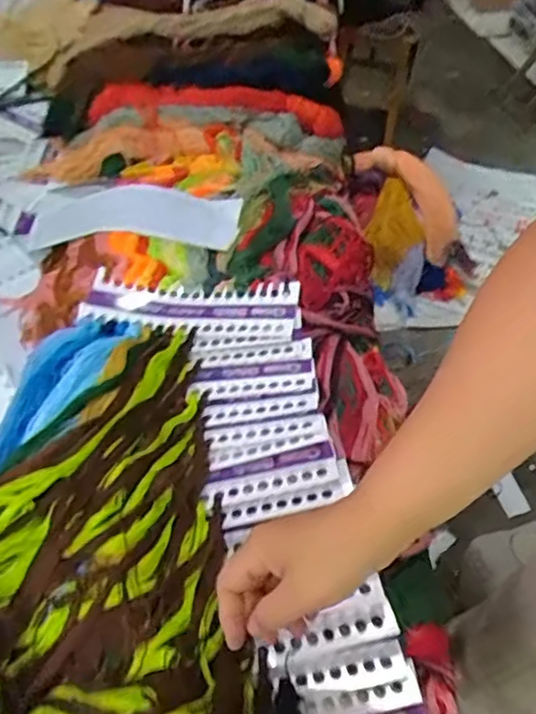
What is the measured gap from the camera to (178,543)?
509mm

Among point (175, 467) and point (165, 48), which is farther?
point (165, 48)

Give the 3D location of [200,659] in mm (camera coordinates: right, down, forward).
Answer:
(-51, 228, 459)

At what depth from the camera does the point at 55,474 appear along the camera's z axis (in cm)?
52.5

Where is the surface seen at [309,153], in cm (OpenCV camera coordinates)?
(6.5, -31.7, 95.7)

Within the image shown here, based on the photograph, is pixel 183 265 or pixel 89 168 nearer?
pixel 183 265

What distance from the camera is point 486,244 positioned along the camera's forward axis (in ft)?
5.997

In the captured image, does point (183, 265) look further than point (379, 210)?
No

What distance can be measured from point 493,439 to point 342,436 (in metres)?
0.257

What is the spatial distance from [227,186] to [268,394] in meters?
0.411

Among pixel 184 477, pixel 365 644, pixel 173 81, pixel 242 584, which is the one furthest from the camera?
pixel 173 81

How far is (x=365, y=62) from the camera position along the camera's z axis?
2.124m

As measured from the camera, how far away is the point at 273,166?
0.931 meters

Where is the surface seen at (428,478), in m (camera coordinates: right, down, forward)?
(0.099, 0.075, 0.377)

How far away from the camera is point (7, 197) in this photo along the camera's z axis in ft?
2.963

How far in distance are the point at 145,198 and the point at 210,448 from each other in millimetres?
414

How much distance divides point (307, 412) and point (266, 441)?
0.159 feet

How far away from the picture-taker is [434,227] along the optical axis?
1.709m

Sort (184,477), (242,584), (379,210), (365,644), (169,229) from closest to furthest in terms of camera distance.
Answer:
(242,584) < (365,644) < (184,477) < (169,229) < (379,210)

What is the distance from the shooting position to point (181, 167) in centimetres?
90.6

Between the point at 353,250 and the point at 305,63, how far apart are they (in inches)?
14.96

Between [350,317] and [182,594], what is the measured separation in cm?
39.9

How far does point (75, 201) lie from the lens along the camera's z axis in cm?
90.5
